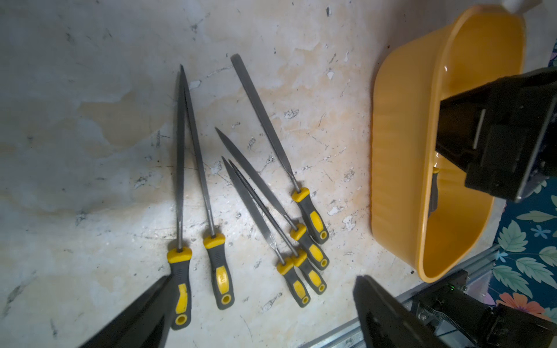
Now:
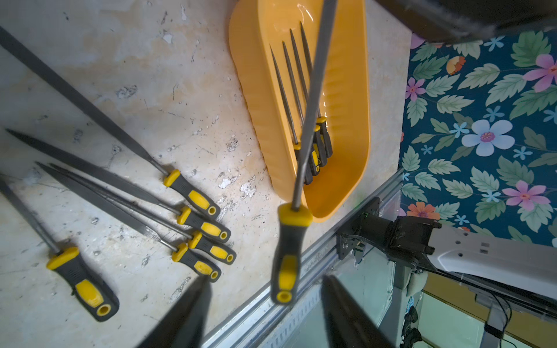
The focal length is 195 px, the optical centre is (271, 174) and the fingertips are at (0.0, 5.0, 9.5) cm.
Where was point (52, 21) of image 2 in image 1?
[266, 53]
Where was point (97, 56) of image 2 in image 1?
[282, 82]
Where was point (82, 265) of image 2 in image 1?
[223, 252]
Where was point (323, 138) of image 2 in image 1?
[433, 189]
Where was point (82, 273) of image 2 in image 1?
[223, 259]
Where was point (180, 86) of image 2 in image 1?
[326, 116]
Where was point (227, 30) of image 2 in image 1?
[375, 73]
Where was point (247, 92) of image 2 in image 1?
[378, 129]
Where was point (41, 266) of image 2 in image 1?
[197, 242]
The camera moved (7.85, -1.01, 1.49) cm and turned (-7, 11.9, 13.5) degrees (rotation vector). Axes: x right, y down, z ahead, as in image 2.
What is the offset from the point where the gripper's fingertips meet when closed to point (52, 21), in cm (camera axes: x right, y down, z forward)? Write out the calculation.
In image 1: (266, 53)
Lens distortion: small
Without the rotation = (266, 53) rotated by (7, -11.9, -13.5) degrees = (187, 21)
Disparity in x = 187 − 52 = 135 px
Pixels from centre = 187 − 271 = -84 px
Depth = (focal length × move right − pixels from centre × move ahead) / disparity = (195 × 7.85 − (-84) × 1.49) / 135 = (1530.75 − (-125.16)) / 135 = 1655.91 / 135 = 12.3 cm
Right of the camera ≈ -13.9 cm
Down from the camera ≈ -9.2 cm
From the fingertips = (right, down, depth) − fingertips = (-13.9, -9.2, 12.3) − (0.0, 5.0, 9.5) = (-13.9, -14.2, 2.8) cm
Between the fingers? no
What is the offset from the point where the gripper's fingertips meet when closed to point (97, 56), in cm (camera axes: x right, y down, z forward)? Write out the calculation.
In image 1: (282, 82)
Lens distortion: small
Without the rotation = (282, 82) rotated by (7, -11.9, -13.5) degrees = (214, 54)
Disparity in x = 214 − 97 = 117 px
Pixels from centre = 214 − 271 = -57 px
Depth = (focal length × move right − pixels from centre × move ahead) / disparity = (195 × 7.85 − (-57) × 1.49) / 117 = (1530.75 − (-84.93)) / 117 = 1615.68 / 117 = 13.8 cm
Right of the camera ≈ -12.3 cm
Down from the camera ≈ -7.9 cm
From the fingertips = (right, down, depth) − fingertips = (-12.3, -7.9, 13.8) − (0.0, 5.0, 9.5) = (-12.3, -12.9, 4.3) cm
Between the fingers? no
